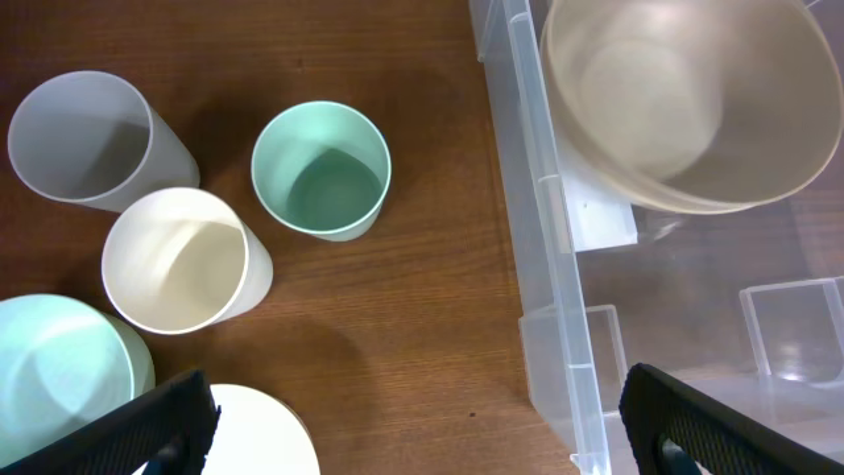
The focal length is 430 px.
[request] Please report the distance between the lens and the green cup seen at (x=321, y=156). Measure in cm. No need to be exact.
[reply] approximately 30 cm
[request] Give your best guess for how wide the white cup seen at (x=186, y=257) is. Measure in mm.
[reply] approximately 79 mm
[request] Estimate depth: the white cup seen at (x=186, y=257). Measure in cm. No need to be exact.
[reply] approximately 29 cm
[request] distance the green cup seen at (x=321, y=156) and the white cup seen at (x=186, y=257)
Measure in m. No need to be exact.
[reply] approximately 0.11 m
